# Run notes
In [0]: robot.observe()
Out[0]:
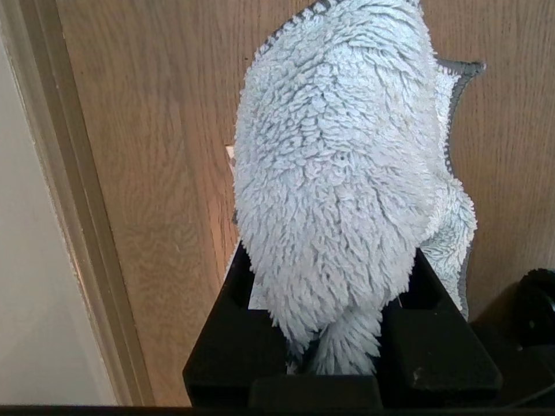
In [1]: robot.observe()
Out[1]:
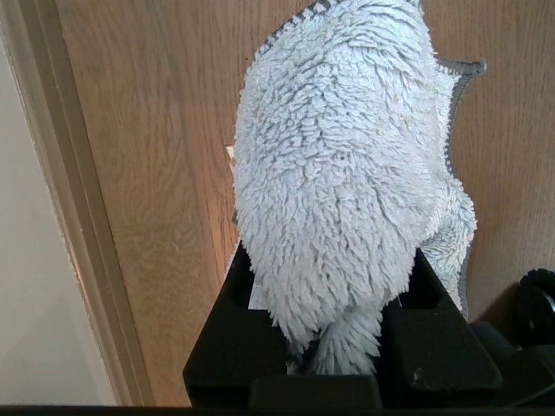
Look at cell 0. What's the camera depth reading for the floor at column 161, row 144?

18.6 in

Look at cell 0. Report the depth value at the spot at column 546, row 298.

17.7 in

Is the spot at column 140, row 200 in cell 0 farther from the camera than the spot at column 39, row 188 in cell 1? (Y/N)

Y

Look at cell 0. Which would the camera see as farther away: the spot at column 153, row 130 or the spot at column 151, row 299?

the spot at column 151, row 299

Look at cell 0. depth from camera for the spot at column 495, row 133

17.8 in

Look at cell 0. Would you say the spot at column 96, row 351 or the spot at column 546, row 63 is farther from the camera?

the spot at column 96, row 351

